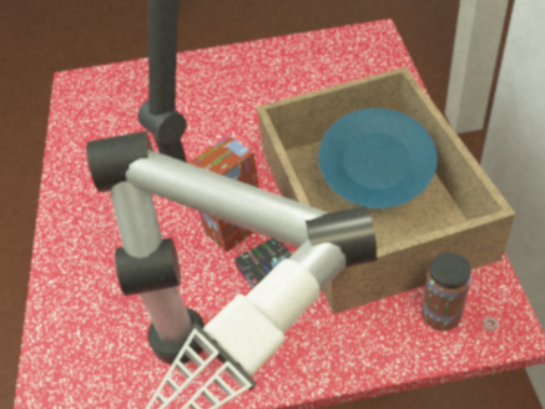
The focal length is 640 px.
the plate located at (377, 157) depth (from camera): 45 inches
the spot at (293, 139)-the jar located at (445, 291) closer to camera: the jar located at (445, 291)
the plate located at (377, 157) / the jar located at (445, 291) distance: 13 inches
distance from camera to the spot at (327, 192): 47 inches
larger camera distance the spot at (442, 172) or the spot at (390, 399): the spot at (390, 399)
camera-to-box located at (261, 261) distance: 42 inches
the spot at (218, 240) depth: 44 inches
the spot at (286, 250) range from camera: 43 inches
